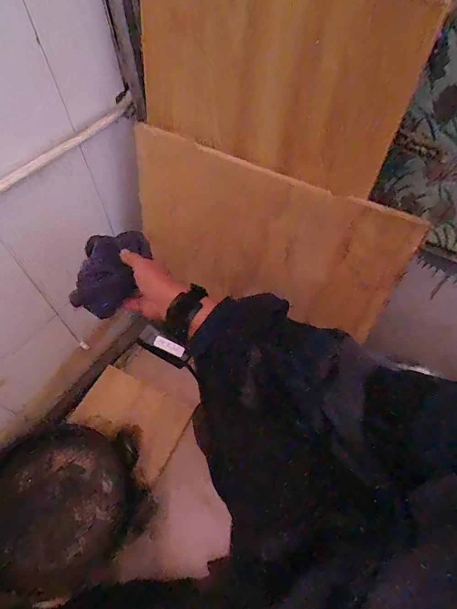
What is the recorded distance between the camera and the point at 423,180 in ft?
1.588

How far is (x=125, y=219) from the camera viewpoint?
809mm

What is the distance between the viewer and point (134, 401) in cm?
90.6

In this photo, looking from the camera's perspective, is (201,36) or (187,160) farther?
(187,160)

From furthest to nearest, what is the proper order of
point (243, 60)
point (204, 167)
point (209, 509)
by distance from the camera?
point (209, 509)
point (204, 167)
point (243, 60)

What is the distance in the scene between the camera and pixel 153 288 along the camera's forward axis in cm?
49.7

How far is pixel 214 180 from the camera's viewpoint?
0.615 meters

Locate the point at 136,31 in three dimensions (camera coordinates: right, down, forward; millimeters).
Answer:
(-141, -419, 560)

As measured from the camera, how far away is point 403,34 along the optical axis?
1.314ft

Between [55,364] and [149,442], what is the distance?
0.287 m

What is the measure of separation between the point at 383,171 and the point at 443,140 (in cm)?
8.3

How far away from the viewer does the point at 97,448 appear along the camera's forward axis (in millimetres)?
848

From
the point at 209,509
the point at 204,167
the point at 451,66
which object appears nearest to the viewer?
the point at 451,66

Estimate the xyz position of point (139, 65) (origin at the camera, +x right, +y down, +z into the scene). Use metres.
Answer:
(-0.145, -0.391, 0.596)

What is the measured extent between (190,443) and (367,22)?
2.799 feet

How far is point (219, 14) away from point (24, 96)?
0.302 m

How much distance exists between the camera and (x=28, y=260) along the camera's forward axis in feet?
2.485

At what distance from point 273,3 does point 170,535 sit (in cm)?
95.8

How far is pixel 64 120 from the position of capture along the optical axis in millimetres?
567

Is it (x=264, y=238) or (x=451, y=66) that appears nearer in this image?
(x=451, y=66)

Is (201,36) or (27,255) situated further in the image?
(27,255)

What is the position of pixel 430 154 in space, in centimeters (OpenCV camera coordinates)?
(24.3, -18.1, 43.9)

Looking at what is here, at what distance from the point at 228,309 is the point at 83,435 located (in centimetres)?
60.5
